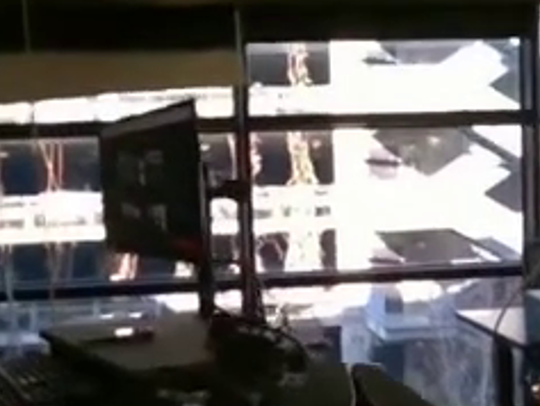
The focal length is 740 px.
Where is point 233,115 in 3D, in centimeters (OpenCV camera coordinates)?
(-18.5, -45.0, 391.1)

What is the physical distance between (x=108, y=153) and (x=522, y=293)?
1776 millimetres

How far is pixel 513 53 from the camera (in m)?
3.967

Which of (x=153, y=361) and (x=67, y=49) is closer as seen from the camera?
(x=153, y=361)

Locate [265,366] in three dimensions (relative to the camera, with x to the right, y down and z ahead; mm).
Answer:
(-4, 176, 785)

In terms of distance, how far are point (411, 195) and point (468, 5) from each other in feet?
3.358

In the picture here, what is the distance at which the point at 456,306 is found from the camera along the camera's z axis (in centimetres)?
390.1

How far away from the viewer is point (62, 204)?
383.8 centimetres

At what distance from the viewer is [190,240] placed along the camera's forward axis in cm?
154.1

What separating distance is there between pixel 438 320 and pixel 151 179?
261.2 centimetres

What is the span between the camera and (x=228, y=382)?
757mm

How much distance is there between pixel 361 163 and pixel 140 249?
2.375 m

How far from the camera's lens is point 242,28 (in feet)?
12.752

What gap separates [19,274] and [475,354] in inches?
95.99

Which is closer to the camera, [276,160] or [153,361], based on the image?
[153,361]

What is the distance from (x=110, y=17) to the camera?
12.565 ft

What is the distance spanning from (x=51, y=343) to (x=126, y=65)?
2.310 metres

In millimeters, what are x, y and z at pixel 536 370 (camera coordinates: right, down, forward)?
(1144, 718, 3081)

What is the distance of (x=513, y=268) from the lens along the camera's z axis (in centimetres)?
393.6

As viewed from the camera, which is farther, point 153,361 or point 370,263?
point 370,263

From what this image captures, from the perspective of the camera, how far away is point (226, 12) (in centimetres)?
387.6
